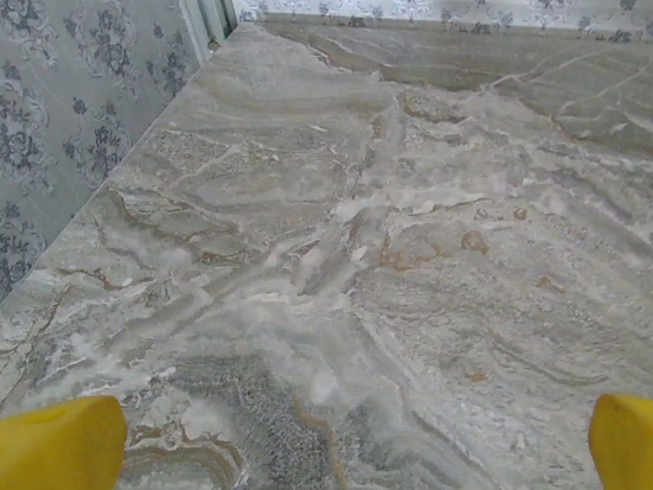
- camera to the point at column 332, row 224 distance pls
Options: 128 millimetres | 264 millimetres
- 264 millimetres
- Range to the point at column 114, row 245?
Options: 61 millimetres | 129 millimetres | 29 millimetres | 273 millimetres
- 273 millimetres
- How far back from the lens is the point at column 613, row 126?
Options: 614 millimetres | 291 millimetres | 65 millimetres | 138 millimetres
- 291 millimetres
